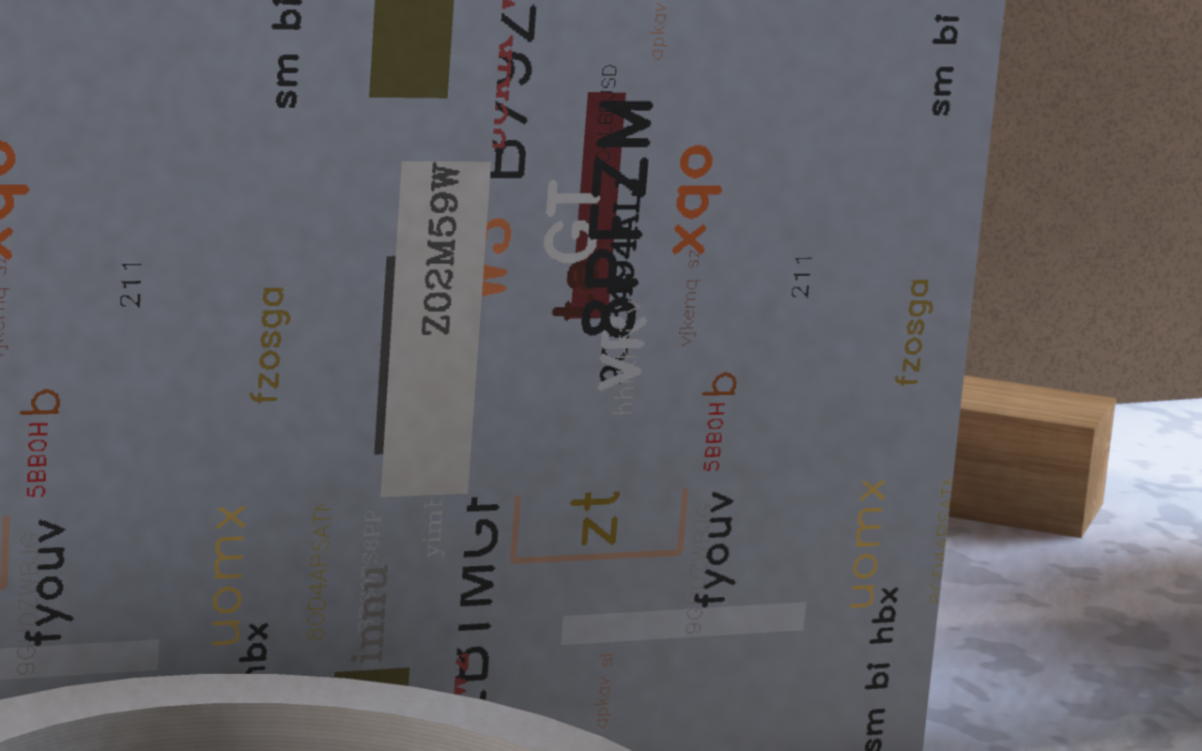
In this picture, how far from the camera is the spot at [38, 132]? Measure in centimetres. Digits only.
34.3
Along the viewing direction, how far away is the spot at [586, 61]? Measure in centimetres. Digits only.
36.7
Distance of the spot at [926, 130] from the lens? Measure in centimetres. Digits only.
38.7
Work out how much farther the spot at [1016, 189] lies from the camera than the spot at [799, 196] does. Measure in centimetres. Digits only.
20.8
Next, the distance between the spot at [1016, 189] and the spot at [586, 61]. Measure in centimetres. Digits only.
23.8
Tell me which of the spot at [498, 37] and the spot at [1168, 20] sits nearer to the lens.
spot at [498, 37]
